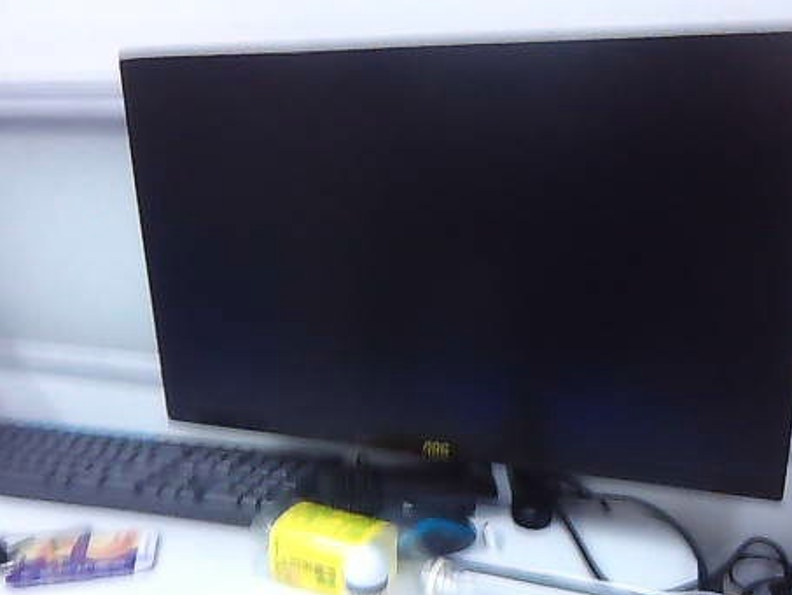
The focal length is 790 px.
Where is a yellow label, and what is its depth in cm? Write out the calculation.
Position in the image: (315, 536)
Edges: (322, 592), (342, 512)
Apparent size = sqrt((342 - 322)**2 + (592 - 512)**2) = 82 px
Actual size ~ 6.2 cm
Distance from the camera = focal length * actual size / apparent size = 790 * 6.2 / 82 = 59.7 cm
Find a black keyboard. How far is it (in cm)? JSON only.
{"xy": [214, 483], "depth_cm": 74.9}
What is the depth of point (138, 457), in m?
0.808
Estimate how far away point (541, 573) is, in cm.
64.8
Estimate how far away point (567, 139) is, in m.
0.549
